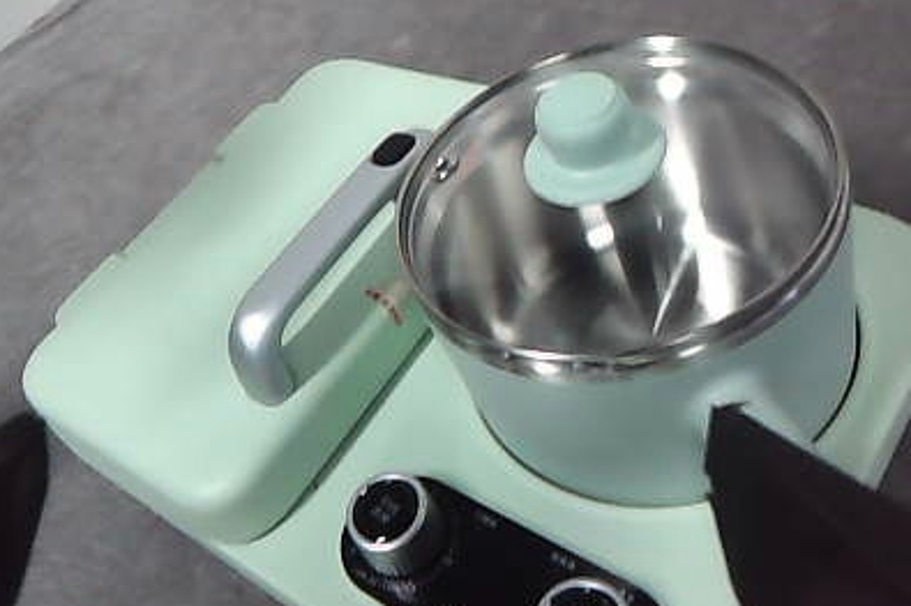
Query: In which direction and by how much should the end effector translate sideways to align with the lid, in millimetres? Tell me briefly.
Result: Best guess: 84 millimetres right.
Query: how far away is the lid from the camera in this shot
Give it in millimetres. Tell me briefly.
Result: Maybe 351 millimetres.
